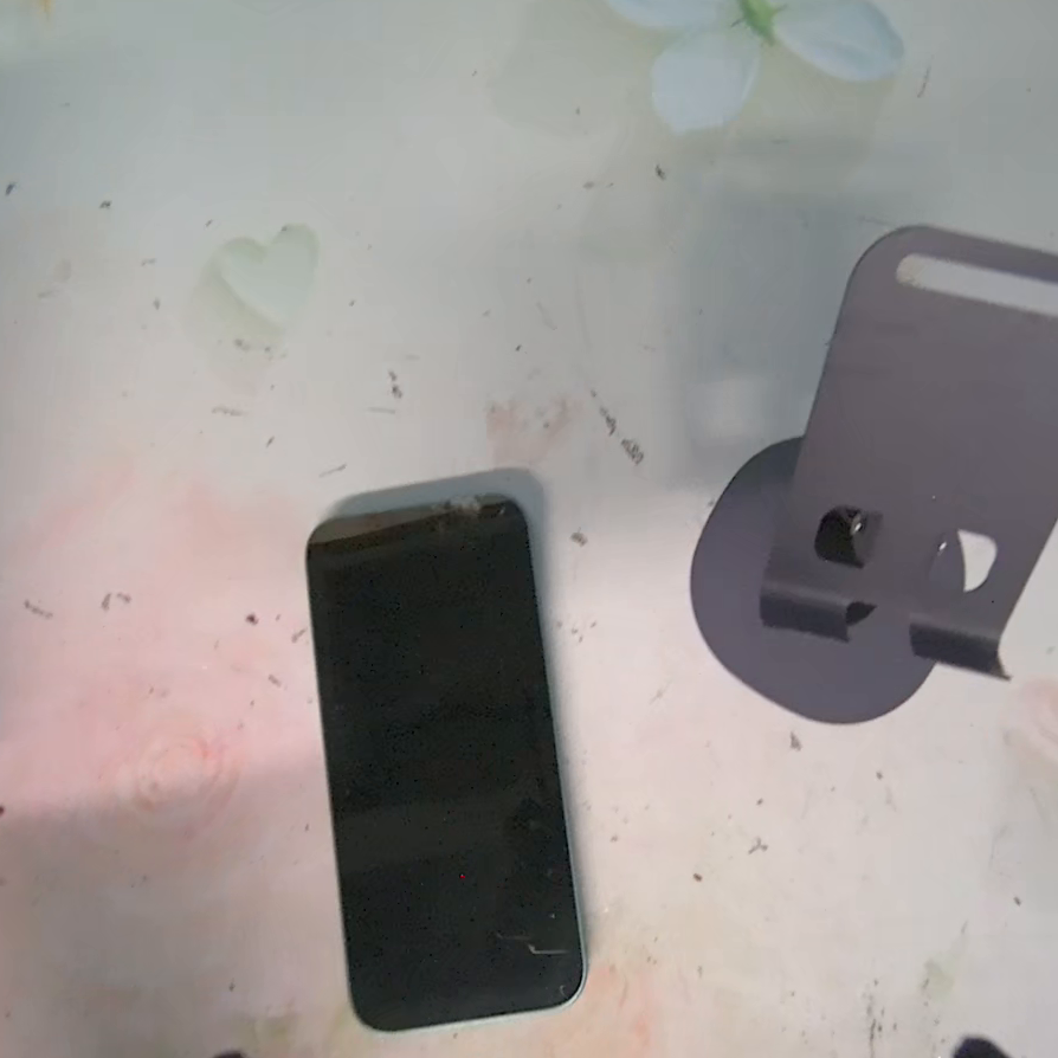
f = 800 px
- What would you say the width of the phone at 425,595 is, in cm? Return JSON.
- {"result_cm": 7.0}
